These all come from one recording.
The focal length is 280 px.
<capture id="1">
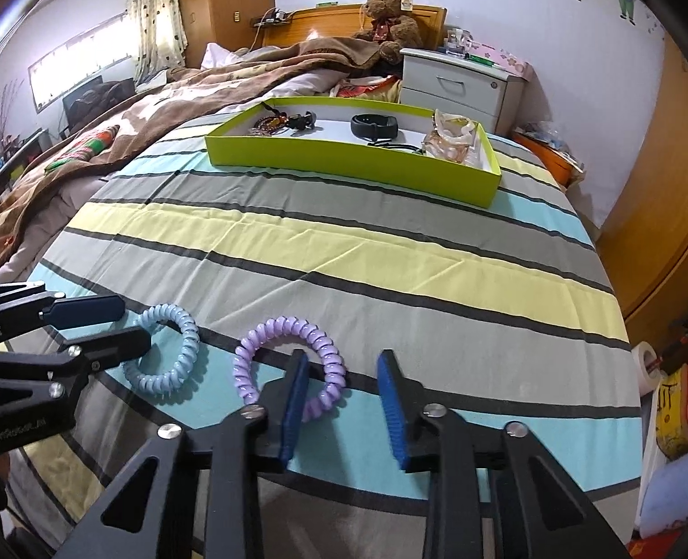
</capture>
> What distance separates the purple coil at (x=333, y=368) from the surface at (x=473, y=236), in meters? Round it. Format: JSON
{"answer_m": 0.13}
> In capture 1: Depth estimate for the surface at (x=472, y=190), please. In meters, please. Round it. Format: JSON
{"answer_m": 0.19}
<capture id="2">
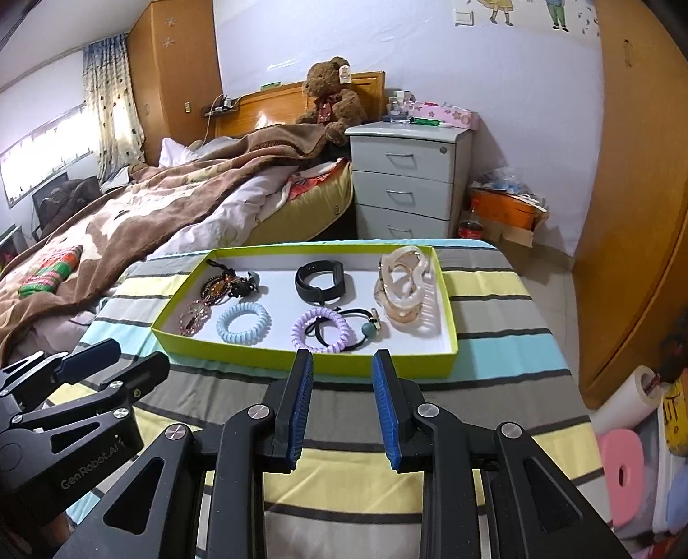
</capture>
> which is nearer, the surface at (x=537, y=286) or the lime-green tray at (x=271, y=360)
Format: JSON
{"answer": "lime-green tray at (x=271, y=360)"}
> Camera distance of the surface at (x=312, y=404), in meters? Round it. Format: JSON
{"answer_m": 0.19}
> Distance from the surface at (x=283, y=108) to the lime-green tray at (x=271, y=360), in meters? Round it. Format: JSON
{"answer_m": 1.68}
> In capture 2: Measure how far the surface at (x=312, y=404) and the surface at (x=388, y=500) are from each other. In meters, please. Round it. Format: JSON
{"answer_m": 0.09}
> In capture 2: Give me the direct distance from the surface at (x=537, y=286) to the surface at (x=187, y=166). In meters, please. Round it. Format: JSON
{"answer_m": 1.73}
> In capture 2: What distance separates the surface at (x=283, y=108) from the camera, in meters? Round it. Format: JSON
{"answer_m": 1.43}
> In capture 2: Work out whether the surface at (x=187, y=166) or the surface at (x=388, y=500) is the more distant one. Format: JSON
{"answer": "surface at (x=187, y=166)"}
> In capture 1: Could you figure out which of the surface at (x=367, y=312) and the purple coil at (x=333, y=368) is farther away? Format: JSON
{"answer": "surface at (x=367, y=312)"}
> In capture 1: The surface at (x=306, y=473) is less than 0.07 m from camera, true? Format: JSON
{"answer": false}
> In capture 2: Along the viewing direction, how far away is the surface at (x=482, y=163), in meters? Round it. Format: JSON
{"answer_m": 1.08}
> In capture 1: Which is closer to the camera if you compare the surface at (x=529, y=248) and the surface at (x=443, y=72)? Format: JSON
{"answer": "surface at (x=529, y=248)"}
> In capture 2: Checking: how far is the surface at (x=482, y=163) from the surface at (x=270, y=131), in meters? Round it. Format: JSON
{"answer_m": 0.94}
